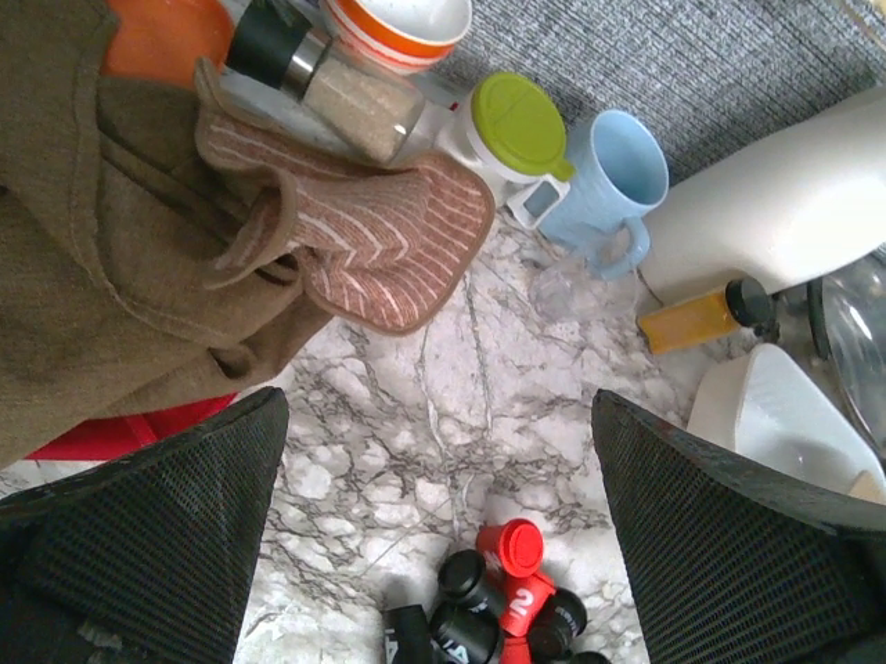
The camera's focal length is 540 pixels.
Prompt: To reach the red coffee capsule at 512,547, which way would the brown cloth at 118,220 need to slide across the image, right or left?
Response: right

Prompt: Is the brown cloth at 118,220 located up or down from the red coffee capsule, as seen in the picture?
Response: up

